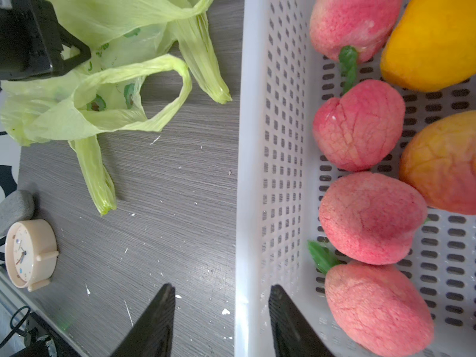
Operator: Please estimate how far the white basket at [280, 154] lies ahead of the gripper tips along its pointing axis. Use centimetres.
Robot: 8.8 centimetres
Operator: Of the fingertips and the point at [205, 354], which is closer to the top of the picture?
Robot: the fingertips
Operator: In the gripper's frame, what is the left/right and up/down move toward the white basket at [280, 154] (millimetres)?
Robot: right by 41 millimetres, up by 34 millimetres
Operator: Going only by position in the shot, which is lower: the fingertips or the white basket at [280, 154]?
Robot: the fingertips
